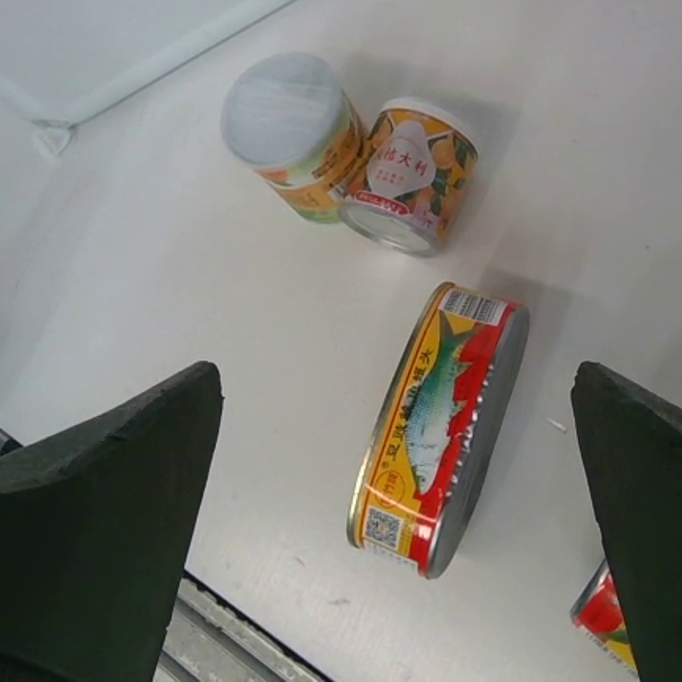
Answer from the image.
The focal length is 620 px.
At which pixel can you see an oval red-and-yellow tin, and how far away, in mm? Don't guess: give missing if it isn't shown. column 438, row 430, 285 mm
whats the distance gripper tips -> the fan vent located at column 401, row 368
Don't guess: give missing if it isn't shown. missing
